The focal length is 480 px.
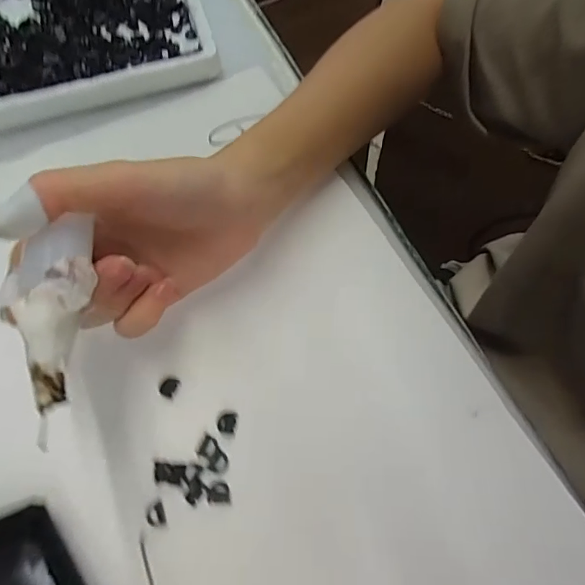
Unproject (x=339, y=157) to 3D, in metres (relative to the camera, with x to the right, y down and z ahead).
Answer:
(0.028, -0.082, 0.284)

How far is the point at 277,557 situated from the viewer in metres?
0.21

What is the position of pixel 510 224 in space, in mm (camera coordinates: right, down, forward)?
(222, -71, 492)

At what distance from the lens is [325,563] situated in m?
0.21

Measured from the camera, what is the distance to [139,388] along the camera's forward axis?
0.780ft

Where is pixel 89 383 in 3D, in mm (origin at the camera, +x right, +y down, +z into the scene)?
(-98, 43, 231)

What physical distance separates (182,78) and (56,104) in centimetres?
8.7

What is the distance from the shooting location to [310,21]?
1.727 feet

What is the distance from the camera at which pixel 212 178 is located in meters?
0.21

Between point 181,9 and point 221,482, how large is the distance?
1.097ft

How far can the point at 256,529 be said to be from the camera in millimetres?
217

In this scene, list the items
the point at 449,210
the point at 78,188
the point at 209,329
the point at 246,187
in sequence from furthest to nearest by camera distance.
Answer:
the point at 449,210
the point at 209,329
the point at 246,187
the point at 78,188

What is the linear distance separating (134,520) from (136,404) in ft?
0.17

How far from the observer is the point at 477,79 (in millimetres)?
286

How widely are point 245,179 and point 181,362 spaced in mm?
98

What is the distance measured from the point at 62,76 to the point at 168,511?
28.2 centimetres

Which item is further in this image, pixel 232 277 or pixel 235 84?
pixel 235 84

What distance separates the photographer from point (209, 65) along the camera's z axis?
0.33 meters

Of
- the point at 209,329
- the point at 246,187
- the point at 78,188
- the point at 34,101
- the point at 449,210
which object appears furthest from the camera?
the point at 449,210

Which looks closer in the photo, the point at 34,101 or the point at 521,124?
the point at 521,124

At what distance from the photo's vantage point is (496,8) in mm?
256

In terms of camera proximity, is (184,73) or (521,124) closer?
(521,124)

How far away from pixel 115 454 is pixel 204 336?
0.226ft
